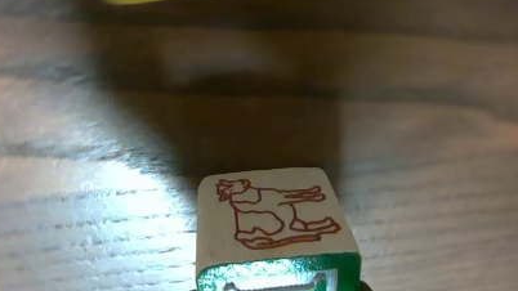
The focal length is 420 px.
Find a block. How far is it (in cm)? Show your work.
Position in the image: (278, 255)
Opposite edges: (197, 273), (360, 258)
Span in the image = sqrt((360 - 197)^2 + (273 - 258)^2) = 164 px
True span ≈ 3.0 cm
Distance = focal length * true span / span in the image = 420 * 3.0 / 164 = 7.7 cm
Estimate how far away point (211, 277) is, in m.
0.076
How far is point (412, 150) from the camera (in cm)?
10.2
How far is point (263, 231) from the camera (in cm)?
8.2
